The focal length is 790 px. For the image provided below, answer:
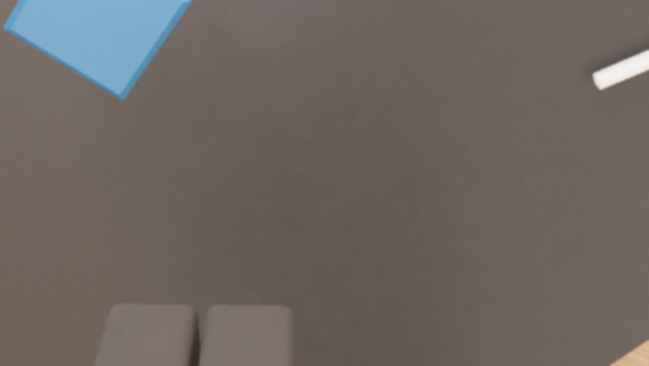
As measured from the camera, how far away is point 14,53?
164mm

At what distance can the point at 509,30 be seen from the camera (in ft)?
0.556

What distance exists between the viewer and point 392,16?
0.544 ft

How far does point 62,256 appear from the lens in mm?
192

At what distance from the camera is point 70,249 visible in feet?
0.628

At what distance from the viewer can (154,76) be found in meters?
0.169
